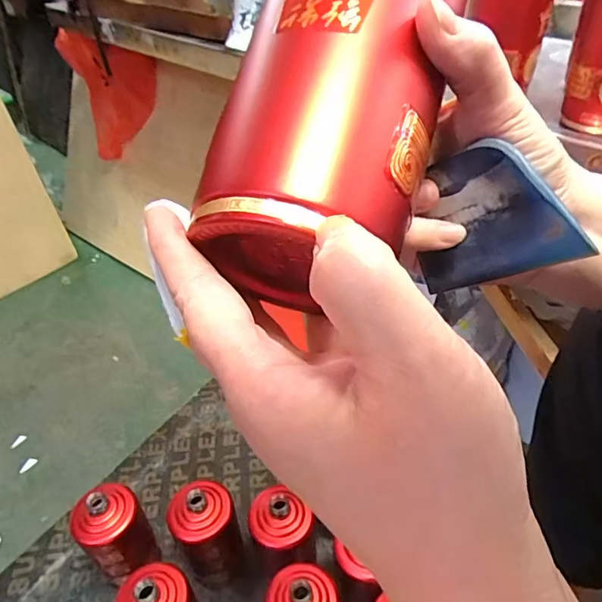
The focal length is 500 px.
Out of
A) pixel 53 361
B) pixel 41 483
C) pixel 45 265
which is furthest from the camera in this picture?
pixel 45 265

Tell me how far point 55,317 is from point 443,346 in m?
1.445

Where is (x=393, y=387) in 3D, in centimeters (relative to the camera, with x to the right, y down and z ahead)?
(2.2, 2.0, 11.8)

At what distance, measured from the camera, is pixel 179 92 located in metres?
1.180

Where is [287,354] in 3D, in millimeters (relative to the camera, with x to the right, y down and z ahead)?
(-4, 15, 143)

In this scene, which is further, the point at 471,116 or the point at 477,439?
the point at 471,116

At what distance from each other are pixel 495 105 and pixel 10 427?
118.5 cm

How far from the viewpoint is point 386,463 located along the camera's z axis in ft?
0.386

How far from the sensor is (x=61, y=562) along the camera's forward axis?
0.748 m

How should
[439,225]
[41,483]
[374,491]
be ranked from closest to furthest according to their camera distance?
[374,491] → [439,225] → [41,483]

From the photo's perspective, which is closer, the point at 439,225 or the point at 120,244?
the point at 439,225

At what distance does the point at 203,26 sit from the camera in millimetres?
837

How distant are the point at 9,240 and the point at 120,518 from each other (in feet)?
3.684

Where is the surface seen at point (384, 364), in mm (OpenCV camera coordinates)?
(20, 15, 119)

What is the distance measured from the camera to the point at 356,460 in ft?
0.393

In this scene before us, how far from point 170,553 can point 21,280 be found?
41.79 inches

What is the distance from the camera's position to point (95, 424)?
3.528ft

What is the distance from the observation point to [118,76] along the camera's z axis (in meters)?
1.250

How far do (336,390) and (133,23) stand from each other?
3.375 ft

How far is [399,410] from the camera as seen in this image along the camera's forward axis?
117 millimetres

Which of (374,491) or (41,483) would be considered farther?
(41,483)

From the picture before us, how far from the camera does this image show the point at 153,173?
1328mm

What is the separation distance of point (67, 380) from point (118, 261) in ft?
1.507
